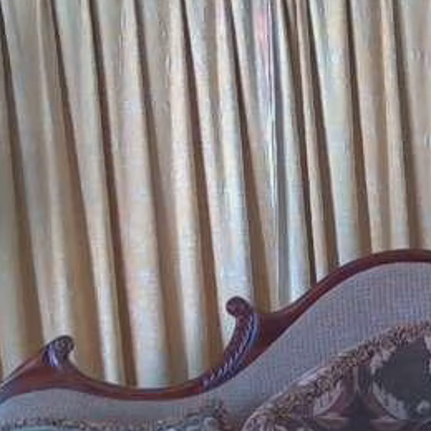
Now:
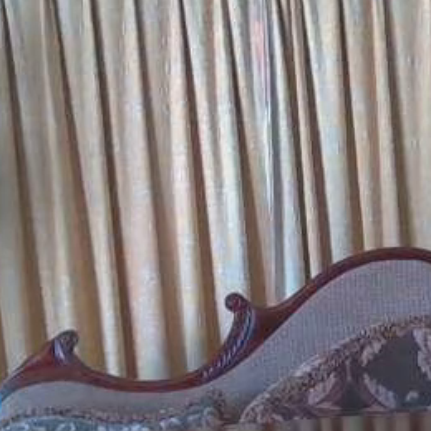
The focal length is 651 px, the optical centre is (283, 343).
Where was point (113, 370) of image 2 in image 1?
[111, 377]
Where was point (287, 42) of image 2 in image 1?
[292, 36]
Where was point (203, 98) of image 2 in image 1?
[204, 94]
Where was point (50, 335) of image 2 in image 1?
[46, 340]
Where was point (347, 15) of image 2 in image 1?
[354, 8]
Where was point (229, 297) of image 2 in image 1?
[231, 301]
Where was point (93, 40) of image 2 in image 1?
[91, 35]
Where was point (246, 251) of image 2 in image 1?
[249, 253]
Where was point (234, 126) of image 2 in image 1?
[237, 124]
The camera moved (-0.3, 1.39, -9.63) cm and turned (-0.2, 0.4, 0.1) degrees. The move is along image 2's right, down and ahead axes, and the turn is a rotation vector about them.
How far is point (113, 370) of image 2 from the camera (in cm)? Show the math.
Match in image 1: (111, 377)
Lens distortion: small
Corrected for the turn = (111, 377) rotated by (0.2, -0.4, -0.1) degrees = (106, 375)
Shift in x = 106 - 113 = -7 px, too small to triangulate
Depth by eye ≈ 263.7 cm
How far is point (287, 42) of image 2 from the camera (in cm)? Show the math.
Match in image 1: (292, 36)
Lens distortion: small
Corrected for the turn = (292, 36) rotated by (0.2, -0.4, -0.1) degrees = (287, 33)
Shift in y = 33 - 42 = -9 px, too small to triangulate
Depth by eye ≈ 256.0 cm
